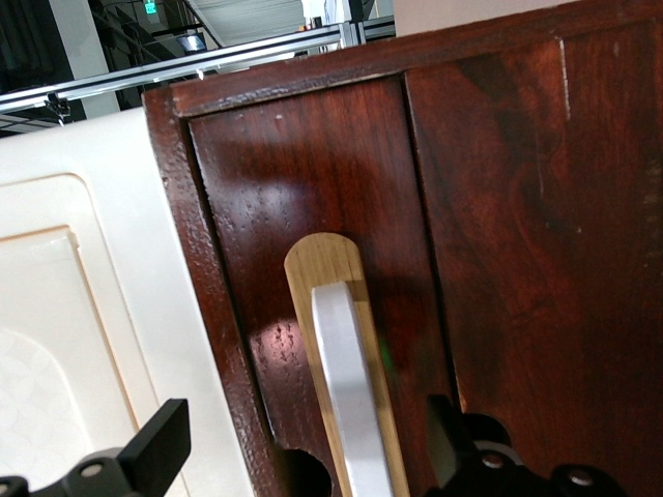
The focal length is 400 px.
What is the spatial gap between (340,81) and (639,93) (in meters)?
0.114

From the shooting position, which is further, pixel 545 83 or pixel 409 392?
pixel 409 392

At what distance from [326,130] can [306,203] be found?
0.093 feet

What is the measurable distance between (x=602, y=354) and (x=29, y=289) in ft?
0.780

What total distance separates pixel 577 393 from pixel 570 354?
19 millimetres

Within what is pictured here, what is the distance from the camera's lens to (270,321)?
164 millimetres

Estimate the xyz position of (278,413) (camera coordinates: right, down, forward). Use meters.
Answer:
(-0.024, 0.069, 0.173)

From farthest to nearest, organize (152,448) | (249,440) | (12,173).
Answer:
(249,440) > (12,173) > (152,448)

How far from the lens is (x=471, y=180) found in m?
0.155

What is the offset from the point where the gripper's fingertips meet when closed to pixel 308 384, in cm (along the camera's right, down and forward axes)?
(0.1, 0.3, 0.7)

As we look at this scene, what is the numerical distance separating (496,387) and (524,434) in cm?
2.7

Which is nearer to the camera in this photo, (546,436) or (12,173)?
(12,173)

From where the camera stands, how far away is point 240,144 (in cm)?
15.0

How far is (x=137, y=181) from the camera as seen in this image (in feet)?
0.497

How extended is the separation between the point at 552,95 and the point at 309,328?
129 mm

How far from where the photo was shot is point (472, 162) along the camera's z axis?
0.154 meters

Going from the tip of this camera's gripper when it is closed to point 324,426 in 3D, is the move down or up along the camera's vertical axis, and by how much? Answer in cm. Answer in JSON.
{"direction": "down", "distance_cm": 2.2}

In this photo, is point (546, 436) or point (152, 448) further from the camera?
point (546, 436)

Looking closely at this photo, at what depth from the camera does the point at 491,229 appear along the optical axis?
15.9 centimetres

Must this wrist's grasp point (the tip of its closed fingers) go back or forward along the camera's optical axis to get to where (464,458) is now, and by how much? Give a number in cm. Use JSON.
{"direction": "back", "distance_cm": 5.7}

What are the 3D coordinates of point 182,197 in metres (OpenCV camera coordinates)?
(-0.058, -0.022, 0.153)

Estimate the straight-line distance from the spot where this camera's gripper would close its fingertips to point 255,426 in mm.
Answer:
32

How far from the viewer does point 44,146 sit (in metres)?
0.148

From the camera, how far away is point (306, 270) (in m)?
0.157

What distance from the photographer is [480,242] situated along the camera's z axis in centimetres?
16.0

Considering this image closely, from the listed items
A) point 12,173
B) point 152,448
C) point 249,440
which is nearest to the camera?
point 152,448

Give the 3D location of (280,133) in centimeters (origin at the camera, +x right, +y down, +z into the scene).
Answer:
(-2.0, -4.5, 15.0)
